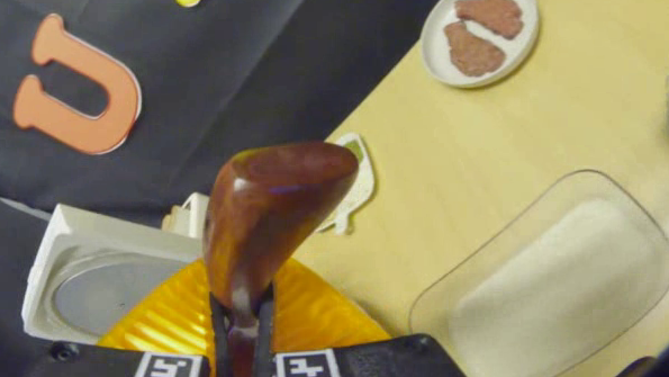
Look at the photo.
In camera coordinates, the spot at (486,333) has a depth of 35.4 centimetres.
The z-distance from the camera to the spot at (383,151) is 60.6 centimetres.
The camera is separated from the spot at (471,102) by 49.3 centimetres.
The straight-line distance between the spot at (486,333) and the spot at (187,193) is 75.2 centimetres.
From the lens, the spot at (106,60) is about 58.3 centimetres away.
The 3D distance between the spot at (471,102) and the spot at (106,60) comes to 68.7 centimetres.
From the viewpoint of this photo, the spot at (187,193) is 84.9 centimetres away.
